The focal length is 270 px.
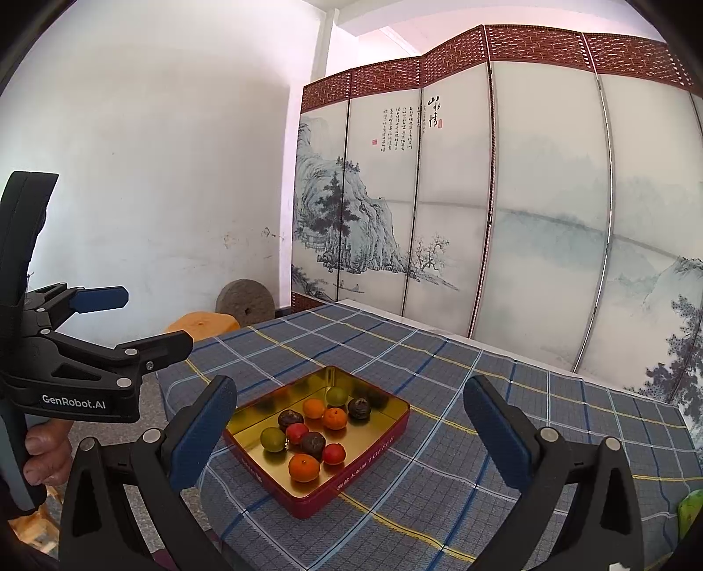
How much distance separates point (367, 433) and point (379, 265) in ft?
4.067

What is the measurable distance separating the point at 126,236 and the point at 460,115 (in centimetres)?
190.2

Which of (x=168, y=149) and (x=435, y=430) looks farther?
(x=168, y=149)

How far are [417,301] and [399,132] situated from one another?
948 millimetres

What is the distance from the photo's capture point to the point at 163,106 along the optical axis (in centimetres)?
103.7

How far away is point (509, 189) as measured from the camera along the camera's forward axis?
0.839m

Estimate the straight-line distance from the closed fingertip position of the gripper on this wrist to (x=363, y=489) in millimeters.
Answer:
258

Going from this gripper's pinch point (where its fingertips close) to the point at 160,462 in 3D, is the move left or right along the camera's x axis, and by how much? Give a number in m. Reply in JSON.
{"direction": "left", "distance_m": 0.055}

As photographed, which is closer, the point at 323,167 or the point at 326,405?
the point at 326,405

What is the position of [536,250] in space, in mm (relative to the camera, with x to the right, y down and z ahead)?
(692, -179, 822)

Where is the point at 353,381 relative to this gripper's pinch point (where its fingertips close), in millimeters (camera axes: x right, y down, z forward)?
(4, 109, 329)

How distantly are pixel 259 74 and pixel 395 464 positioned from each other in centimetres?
230.6

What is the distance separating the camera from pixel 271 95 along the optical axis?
1548 mm

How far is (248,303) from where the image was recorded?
185.2 cm

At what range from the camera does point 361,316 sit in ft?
2.858

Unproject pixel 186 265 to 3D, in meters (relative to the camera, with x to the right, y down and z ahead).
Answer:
(-1.068, -0.213, 1.526)

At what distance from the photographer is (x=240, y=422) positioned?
0.353 metres

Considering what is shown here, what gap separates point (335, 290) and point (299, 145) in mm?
1117

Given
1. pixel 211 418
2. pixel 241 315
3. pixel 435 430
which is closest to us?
pixel 211 418

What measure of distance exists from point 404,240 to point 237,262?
1172mm

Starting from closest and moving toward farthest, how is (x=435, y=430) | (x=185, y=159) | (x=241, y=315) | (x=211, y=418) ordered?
1. (x=211, y=418)
2. (x=435, y=430)
3. (x=185, y=159)
4. (x=241, y=315)

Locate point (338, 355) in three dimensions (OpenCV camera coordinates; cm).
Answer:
(-2.7, 13.2, 62.4)

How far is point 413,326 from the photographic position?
2.707 ft

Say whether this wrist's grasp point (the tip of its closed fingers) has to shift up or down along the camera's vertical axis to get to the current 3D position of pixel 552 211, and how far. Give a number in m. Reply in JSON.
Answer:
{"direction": "up", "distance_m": 0.353}

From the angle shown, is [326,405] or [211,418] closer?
[211,418]

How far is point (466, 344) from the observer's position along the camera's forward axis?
2.359 ft

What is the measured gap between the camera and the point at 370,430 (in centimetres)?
39.5
